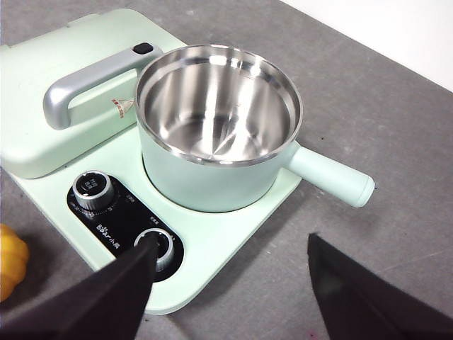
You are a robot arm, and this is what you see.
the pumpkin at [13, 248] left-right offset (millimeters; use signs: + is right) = -199
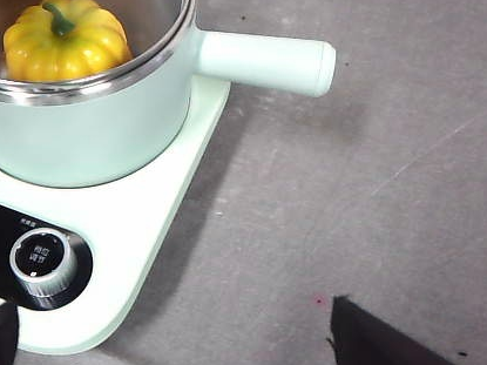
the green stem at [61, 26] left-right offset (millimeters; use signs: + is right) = -69
